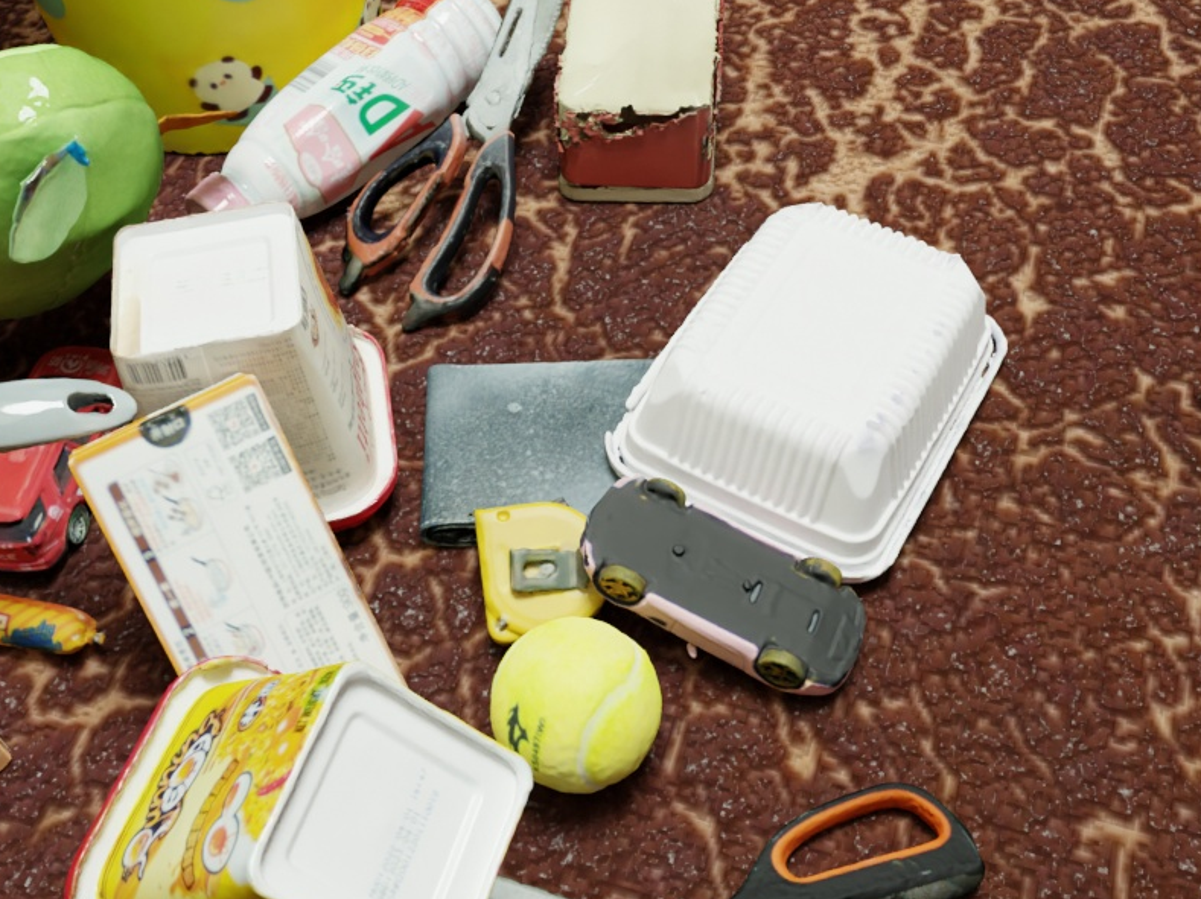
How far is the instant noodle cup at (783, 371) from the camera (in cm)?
61.8
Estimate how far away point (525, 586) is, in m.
0.56
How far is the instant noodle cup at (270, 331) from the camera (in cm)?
60.4
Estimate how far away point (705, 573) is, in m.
0.55
